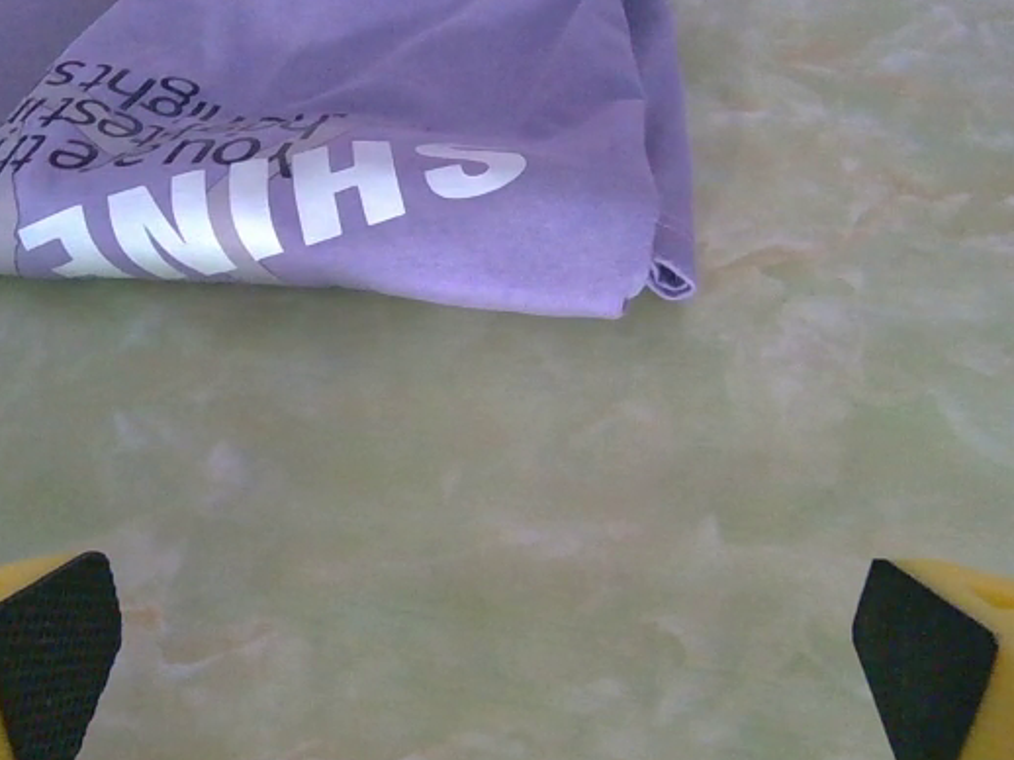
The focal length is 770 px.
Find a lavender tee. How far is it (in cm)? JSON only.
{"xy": [376, 132], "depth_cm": 21.8}
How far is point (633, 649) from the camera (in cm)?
15.3
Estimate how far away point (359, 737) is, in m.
0.146
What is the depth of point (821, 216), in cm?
23.2
